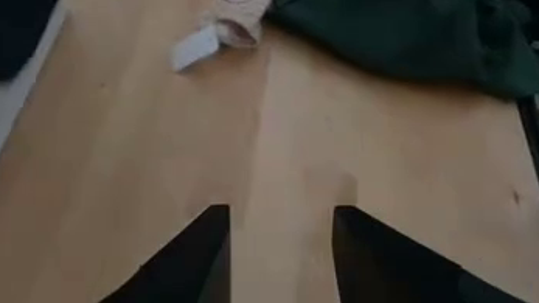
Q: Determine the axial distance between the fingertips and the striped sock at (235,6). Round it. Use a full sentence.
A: The fingertips would draw level with the striped sock at (235,6) after a forward move of 0.43 metres.
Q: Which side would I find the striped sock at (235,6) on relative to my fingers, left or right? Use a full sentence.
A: The striped sock at (235,6) is positioned to the gripper's left.
